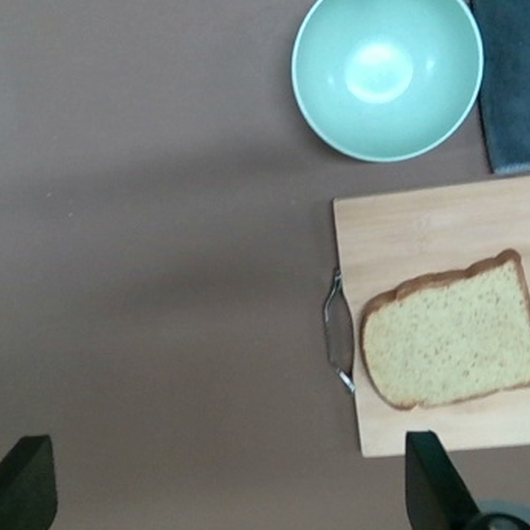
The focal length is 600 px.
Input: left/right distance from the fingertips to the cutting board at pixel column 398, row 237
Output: right: 0.119 m
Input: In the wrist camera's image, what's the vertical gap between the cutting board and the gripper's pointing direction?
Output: up: 0.012 m
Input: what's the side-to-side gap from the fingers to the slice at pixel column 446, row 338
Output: right: 0.158 m
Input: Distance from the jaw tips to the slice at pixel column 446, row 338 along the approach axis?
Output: 0.316 m
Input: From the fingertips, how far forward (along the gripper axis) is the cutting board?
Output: 0.327 m
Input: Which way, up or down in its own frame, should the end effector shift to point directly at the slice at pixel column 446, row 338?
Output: down
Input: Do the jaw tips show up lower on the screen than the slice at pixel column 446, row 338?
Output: yes
